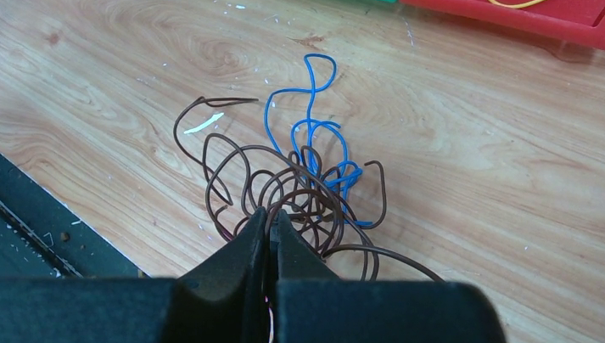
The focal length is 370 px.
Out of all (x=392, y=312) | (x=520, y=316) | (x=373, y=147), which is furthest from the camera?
(x=373, y=147)

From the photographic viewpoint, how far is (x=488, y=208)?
0.684 ft

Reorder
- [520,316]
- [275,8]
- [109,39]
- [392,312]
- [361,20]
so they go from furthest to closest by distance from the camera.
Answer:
[109,39], [275,8], [361,20], [520,316], [392,312]

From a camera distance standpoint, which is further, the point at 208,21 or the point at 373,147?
the point at 208,21

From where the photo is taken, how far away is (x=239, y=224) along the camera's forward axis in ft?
0.776

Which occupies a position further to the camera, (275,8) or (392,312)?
(275,8)

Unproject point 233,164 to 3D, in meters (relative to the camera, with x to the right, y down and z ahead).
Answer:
(-0.049, -0.005, 0.255)

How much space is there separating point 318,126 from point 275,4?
0.382 ft

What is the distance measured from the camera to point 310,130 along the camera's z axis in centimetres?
24.8

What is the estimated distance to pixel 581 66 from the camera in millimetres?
221

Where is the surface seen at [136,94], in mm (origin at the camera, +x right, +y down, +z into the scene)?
(-139, -64, 297)

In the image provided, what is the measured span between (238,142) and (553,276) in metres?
0.202

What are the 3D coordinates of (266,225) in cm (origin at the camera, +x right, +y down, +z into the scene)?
(-1.2, 1.8, 12.1)

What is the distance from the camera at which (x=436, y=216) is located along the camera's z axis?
0.214 m

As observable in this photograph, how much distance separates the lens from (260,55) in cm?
27.9

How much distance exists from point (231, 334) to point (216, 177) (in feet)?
0.686

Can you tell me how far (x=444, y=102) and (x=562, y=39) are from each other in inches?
2.63

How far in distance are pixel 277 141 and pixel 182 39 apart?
13.5 cm

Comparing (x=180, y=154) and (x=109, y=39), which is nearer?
(x=180, y=154)

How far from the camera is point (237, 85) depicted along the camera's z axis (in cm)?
27.5

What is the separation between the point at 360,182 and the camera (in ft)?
0.755

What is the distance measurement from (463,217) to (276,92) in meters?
0.149

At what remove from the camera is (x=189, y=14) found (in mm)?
311
